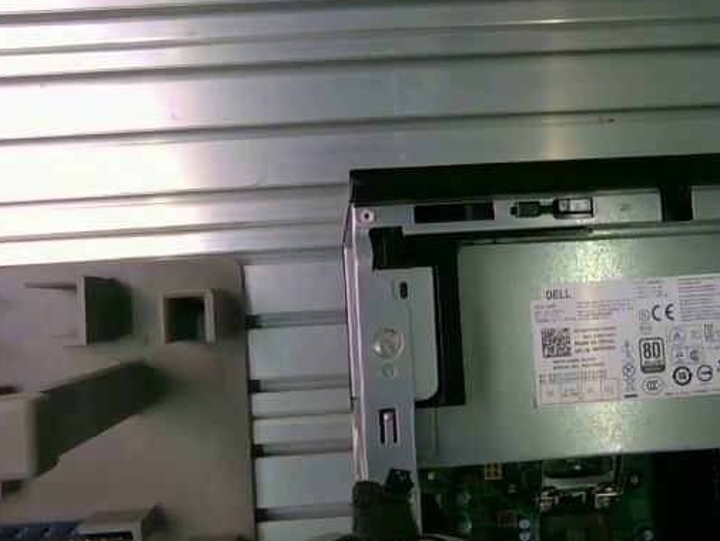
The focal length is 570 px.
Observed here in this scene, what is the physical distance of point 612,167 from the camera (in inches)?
7.50

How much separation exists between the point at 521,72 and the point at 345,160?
12.7 centimetres

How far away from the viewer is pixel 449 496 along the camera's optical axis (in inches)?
13.06

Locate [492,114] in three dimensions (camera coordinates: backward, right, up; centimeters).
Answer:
(-36.5, 8.4, 9.9)

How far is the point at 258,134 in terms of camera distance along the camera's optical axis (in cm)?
35.7

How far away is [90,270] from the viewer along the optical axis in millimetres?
345

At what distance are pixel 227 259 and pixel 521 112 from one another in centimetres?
20.8

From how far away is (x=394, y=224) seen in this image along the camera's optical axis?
18.8 centimetres

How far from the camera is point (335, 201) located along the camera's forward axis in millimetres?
357

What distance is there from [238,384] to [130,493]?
0.093 meters

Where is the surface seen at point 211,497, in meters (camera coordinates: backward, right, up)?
(-0.338, -0.090, -0.138)

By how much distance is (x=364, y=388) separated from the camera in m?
0.181

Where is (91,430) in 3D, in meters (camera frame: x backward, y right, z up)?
(-0.266, -0.129, -0.077)

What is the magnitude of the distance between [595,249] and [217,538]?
0.276 meters

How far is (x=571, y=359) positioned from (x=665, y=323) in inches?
1.42

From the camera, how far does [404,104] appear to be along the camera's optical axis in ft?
1.189

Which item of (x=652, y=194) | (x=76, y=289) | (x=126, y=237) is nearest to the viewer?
(x=652, y=194)

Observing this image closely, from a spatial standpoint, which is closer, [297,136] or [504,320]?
[504,320]

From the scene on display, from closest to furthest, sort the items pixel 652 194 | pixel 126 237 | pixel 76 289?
1. pixel 652 194
2. pixel 76 289
3. pixel 126 237

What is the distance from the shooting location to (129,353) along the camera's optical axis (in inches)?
13.43

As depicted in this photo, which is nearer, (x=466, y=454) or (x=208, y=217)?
(x=466, y=454)

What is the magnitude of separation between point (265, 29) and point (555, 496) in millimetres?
338

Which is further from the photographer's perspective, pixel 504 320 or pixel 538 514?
pixel 538 514
